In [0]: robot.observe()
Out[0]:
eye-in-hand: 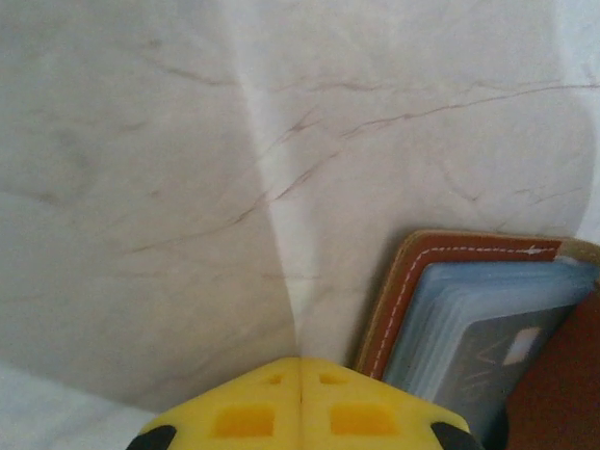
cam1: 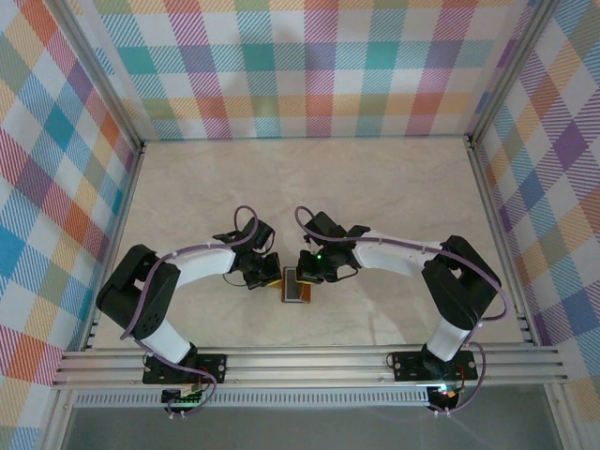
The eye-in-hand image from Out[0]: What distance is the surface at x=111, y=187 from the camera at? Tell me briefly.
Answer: Around 60 millimeters.
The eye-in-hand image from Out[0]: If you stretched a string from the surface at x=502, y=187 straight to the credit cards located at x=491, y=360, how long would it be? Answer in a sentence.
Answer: The distance is about 41 millimeters.
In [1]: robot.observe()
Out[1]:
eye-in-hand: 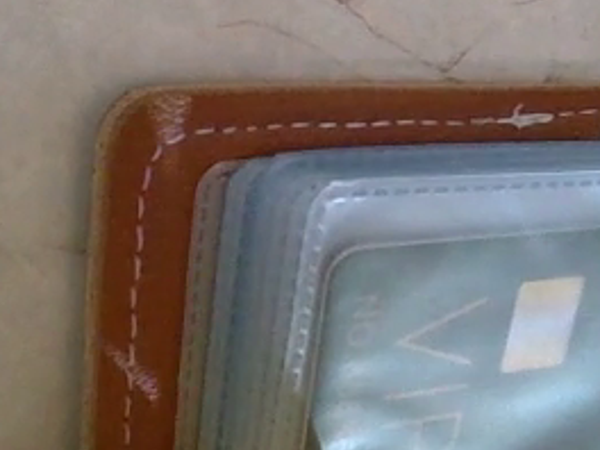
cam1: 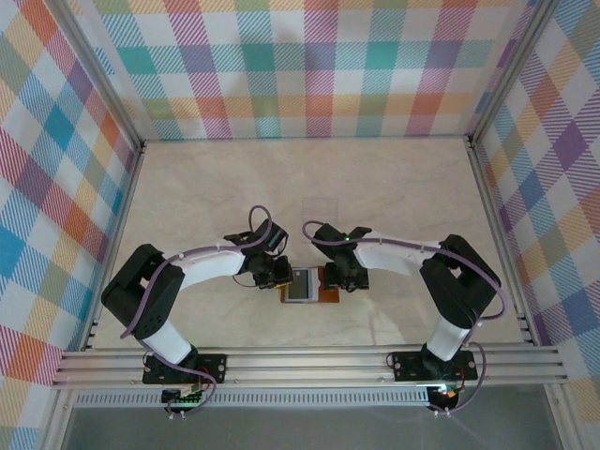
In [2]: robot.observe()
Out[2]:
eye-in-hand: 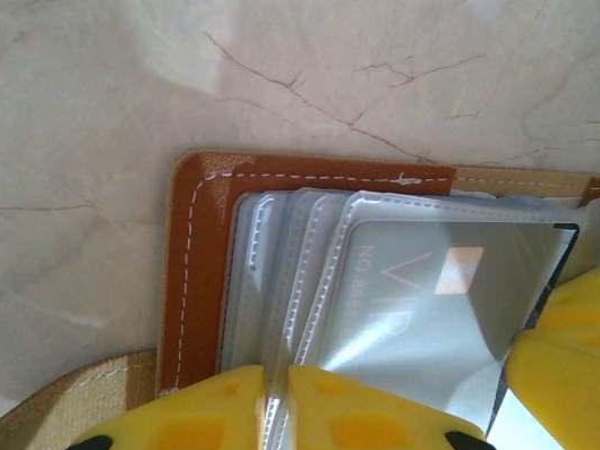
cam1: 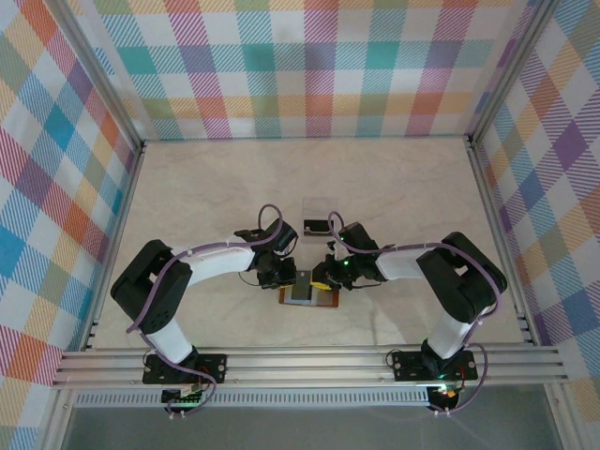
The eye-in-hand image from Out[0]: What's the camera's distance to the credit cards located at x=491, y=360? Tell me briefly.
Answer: Estimated at 97 millimeters.
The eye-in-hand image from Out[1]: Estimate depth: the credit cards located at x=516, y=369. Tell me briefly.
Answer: Maybe 98 millimeters.
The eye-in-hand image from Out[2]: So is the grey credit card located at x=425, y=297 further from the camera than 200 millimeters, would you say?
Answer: nope
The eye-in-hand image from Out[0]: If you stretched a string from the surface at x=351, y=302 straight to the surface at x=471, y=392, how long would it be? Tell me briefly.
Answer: 39 millimeters
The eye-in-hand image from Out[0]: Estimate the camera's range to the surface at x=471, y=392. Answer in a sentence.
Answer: Its depth is about 99 millimeters.
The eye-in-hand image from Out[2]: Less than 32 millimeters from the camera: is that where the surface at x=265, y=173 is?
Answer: nope
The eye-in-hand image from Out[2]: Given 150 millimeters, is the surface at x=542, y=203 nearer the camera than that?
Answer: yep
